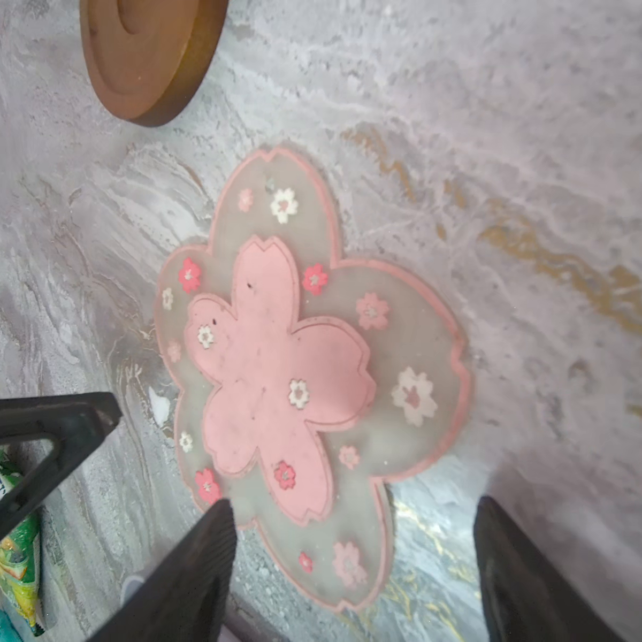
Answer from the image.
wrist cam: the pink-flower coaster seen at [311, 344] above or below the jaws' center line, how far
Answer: The TCP, moving up or down in the tool frame to center on the pink-flower coaster seen at [311, 344], needs to go 2.1 centimetres up.
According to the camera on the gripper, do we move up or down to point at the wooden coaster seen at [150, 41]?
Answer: From the wrist cam's viewpoint, getting the tool on the wooden coaster seen at [150, 41] means going up.
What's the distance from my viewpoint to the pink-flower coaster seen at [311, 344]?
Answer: The camera is separated from the pink-flower coaster seen at [311, 344] by 12.6 centimetres.
